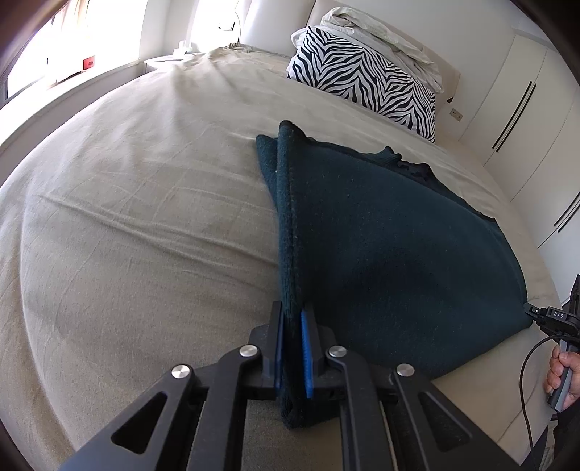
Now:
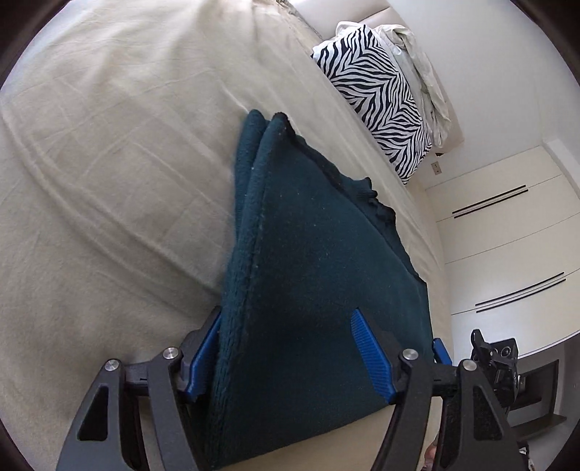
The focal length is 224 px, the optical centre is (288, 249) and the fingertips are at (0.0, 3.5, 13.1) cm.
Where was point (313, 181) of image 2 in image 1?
[335, 163]
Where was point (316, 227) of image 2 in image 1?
[350, 196]
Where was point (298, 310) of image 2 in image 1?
[357, 262]
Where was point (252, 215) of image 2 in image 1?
[283, 203]
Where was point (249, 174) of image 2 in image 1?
[275, 177]
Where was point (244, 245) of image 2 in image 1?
[283, 225]
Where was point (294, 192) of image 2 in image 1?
[319, 176]
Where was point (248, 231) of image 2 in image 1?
[284, 215]
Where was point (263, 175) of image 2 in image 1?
[285, 173]
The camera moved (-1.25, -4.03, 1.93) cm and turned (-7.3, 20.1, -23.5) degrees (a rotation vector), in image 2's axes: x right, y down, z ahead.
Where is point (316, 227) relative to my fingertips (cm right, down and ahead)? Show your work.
Match in image 1: (350, 196)
Lens distortion: small
With the camera's turn undone = (350, 196) rotated by (7.3, -20.1, 23.5) degrees = (294, 182)
Shift in y = 182 - 227 = -45 px
Pixels from centre = 182 - 249 = -67 px
Depth = (focal length * move down - pixels from centre * move ahead) / shift = (224 * (-4.03) - (-67) * 1.93) / (-45) = (-902.72 - (-129.31)) / (-45) = -773.41 / (-45) = 17.2 cm
Right of the camera = (x - centre x) * depth / focal length = (316 - 288) * 17.2 / 224 = 2.1 cm
Down from the camera = (y - centre y) * depth / focal length = (227 - 249) * 17.2 / 224 = -1.7 cm
Offset = (right, down, depth) - fingertips = (2.1, -1.7, 17.2) - (0.0, 3.5, 13.1) = (2.1, -5.2, 4.1) cm
Between the fingers? no
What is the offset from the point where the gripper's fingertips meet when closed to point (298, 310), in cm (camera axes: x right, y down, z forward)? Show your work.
Match in image 1: (357, 262)
Lens distortion: small
With the camera's turn undone = (357, 262) rotated by (7.3, -20.1, 23.5) degrees = (274, 244)
Shift in y = 244 - 310 = -66 px
Pixels from centre = 244 - 249 = -5 px
Depth = (focal length * move down - pixels from centre * move ahead) / shift = (224 * (-4.03) - (-5) * 1.93) / (-66) = (-902.72 - (-9.65)) / (-66) = -893.07 / (-66) = 13.5 cm
Right of the camera = (x - centre x) * depth / focal length = (298 - 288) * 13.5 / 224 = 0.6 cm
Down from the camera = (y - centre y) * depth / focal length = (310 - 249) * 13.5 / 224 = 3.7 cm
Offset = (right, down, depth) - fingertips = (0.6, 3.7, 13.5) - (0.0, 3.5, 13.1) = (0.6, 0.2, 0.4) cm
Between the fingers? yes
